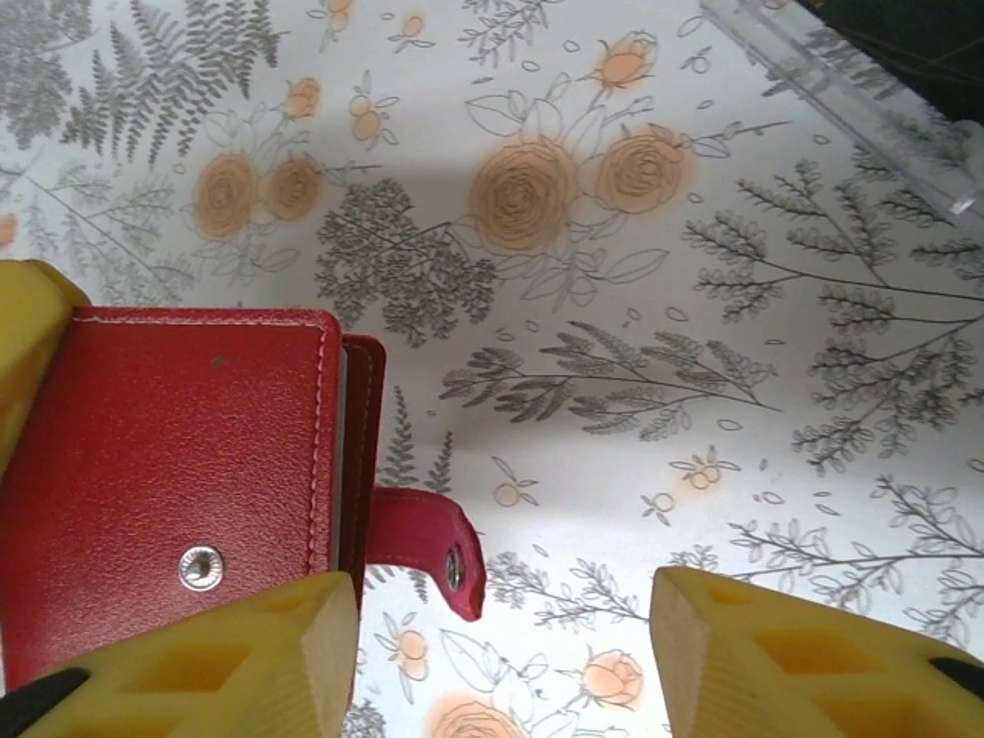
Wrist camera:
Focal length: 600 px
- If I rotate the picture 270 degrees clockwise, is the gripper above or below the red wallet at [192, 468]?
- Above.
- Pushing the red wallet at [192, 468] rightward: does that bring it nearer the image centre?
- Yes.
